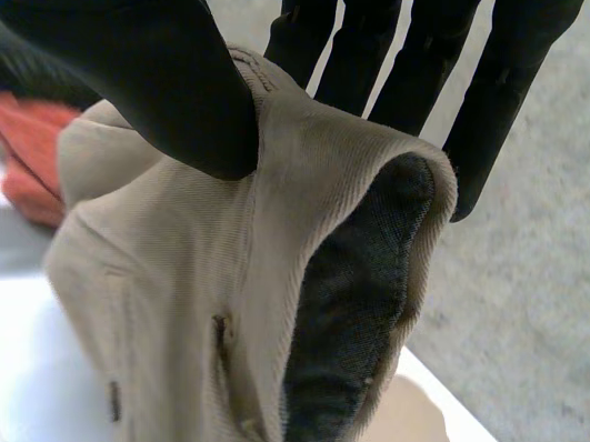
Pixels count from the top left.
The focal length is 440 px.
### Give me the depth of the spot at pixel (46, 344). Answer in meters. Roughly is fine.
Looks like 0.35 meters.

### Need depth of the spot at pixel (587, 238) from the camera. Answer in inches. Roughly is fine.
The spot at pixel (587, 238) sits about 22 inches away.

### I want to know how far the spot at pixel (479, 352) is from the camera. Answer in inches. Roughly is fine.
It's about 26 inches away.

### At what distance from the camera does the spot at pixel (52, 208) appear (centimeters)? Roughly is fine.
About 45 centimeters from the camera.

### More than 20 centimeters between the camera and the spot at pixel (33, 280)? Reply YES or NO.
YES

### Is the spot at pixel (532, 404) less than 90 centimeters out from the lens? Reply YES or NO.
YES

